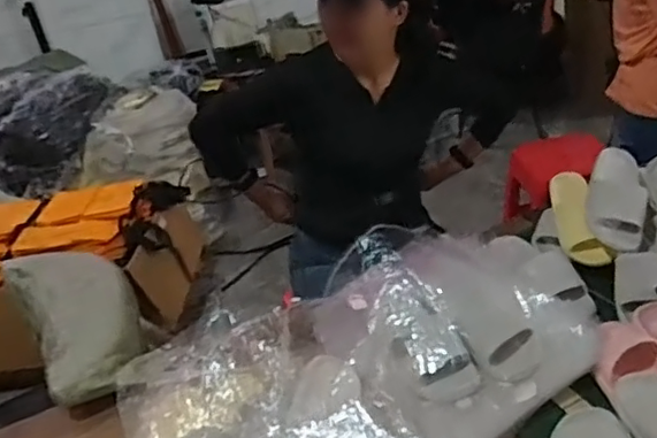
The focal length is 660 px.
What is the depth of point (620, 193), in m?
1.28
